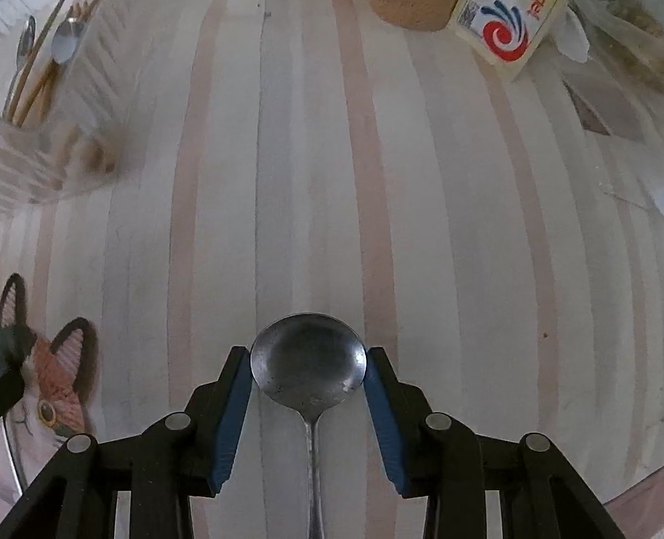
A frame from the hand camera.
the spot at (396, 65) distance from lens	16.0 centimeters.
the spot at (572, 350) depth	13.3 centimeters.
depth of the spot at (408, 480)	6.2 centimeters.
